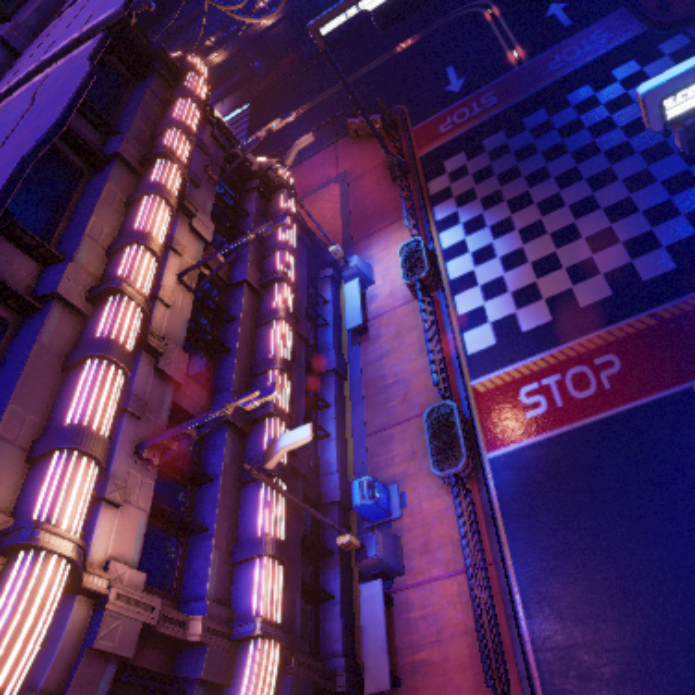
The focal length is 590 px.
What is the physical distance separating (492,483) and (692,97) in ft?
32.4

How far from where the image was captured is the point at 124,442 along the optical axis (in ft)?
36.0

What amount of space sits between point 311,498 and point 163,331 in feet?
21.1

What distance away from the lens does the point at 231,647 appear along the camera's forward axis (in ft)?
35.4

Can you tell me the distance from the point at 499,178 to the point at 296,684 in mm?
18713

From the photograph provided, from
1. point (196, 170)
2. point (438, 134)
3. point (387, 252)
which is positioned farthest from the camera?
point (438, 134)

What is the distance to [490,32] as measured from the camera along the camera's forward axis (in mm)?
30460

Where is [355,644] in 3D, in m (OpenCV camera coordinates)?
(0.25, 7.46, 14.78)

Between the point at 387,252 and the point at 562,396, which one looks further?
the point at 387,252

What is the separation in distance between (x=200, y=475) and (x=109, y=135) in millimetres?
8974

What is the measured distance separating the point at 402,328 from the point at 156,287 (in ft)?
31.0

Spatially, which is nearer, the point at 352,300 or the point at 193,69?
the point at 193,69

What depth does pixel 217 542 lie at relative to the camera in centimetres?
1201

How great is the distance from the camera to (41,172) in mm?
13044

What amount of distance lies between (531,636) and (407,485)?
519 cm

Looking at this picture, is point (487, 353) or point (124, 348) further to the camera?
point (487, 353)

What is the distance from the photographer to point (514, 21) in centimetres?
2975

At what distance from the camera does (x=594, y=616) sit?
12.3 meters

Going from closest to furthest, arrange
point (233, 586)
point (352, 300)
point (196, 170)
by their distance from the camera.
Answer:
point (233, 586) → point (196, 170) → point (352, 300)

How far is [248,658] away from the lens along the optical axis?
10660 millimetres

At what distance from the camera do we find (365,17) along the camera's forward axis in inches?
1613

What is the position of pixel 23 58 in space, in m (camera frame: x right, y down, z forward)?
(-5.80, -5.20, 11.01)

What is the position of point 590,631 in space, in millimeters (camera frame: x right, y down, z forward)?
(5178, 6020, 12220)
